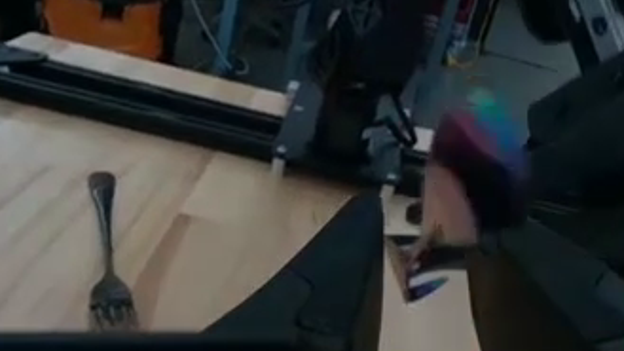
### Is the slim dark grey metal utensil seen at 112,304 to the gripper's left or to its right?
left

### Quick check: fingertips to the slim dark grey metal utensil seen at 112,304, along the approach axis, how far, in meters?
~0.217 m

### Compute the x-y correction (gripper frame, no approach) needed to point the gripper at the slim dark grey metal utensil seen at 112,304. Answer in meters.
left by 0.175 m / down by 0.180 m

